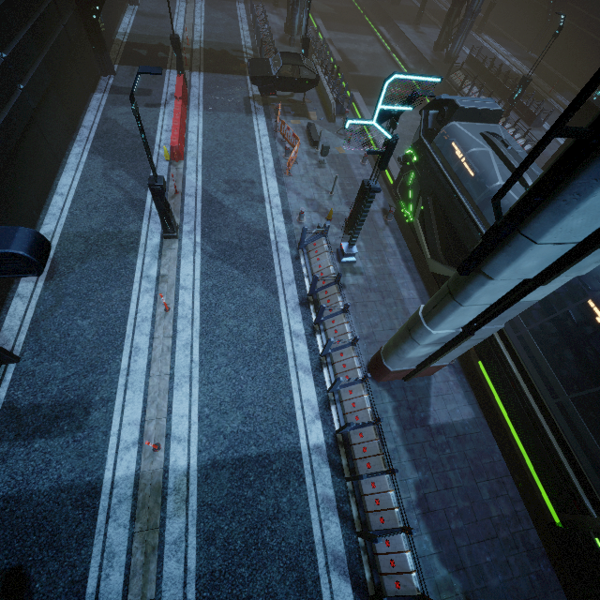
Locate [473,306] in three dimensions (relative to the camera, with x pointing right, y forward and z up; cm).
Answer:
(346, 597, -12)

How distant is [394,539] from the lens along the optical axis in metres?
7.14

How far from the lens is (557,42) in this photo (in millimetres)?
29641

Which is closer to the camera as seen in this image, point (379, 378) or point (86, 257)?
point (379, 378)

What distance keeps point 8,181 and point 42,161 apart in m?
2.45

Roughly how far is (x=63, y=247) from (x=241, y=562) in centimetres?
1152

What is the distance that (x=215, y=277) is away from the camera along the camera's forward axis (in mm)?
11148

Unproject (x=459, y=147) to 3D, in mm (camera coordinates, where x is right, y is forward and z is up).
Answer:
(5628, 10562, 5364)

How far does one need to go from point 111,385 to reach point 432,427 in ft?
31.8

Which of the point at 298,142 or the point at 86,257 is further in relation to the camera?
the point at 298,142

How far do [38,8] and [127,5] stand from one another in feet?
55.2

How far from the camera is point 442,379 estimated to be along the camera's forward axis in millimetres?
10219

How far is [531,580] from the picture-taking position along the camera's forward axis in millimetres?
7586

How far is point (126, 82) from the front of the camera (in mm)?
17609

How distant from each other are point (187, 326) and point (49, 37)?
1415 cm

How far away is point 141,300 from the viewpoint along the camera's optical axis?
10.2 m

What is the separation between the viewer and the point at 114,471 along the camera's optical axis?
762cm

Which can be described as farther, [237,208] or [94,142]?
[94,142]

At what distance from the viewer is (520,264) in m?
4.77

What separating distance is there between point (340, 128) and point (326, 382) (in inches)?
593

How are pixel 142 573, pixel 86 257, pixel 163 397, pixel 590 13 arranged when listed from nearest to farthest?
1. pixel 142 573
2. pixel 163 397
3. pixel 86 257
4. pixel 590 13

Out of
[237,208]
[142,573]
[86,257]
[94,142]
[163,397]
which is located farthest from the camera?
[94,142]

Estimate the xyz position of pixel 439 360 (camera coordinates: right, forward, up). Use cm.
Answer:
(408, 878, -177)
